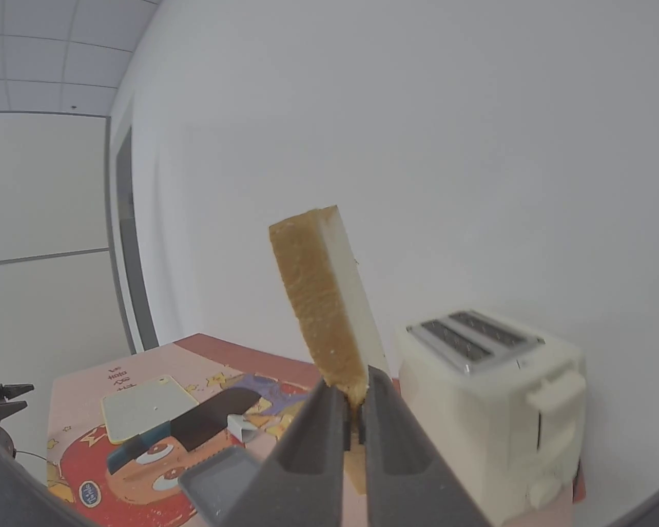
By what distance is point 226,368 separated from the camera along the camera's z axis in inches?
27.43

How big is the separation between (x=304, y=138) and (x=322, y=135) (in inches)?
2.02

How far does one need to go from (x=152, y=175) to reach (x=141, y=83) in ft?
3.032

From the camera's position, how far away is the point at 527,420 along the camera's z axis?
157mm

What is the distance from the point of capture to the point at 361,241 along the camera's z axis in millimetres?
503

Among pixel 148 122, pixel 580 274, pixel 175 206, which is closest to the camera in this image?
pixel 580 274

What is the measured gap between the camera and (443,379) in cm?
21.7

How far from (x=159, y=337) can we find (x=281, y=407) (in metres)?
1.553

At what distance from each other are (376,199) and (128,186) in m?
3.078

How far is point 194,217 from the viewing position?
94.2 centimetres

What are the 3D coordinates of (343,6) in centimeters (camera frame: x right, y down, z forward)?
(1.7, -54.4, 41.5)

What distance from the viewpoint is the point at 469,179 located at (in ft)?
1.167

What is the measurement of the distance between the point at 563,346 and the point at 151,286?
1873 mm

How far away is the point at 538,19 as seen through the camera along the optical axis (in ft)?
0.721

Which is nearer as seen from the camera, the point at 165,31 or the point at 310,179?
the point at 310,179

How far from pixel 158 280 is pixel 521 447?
1.660 m

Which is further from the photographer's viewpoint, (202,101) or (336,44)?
(202,101)

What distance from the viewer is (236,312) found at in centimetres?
84.8

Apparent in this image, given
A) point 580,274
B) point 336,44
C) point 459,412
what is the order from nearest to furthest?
point 459,412
point 580,274
point 336,44

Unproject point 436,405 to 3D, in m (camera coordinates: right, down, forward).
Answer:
(0.098, 0.136, 0.227)

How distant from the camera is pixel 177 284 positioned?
1174mm

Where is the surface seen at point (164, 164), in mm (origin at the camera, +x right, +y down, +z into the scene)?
(-795, -445, 1113)

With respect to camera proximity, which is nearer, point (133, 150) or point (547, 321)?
point (547, 321)
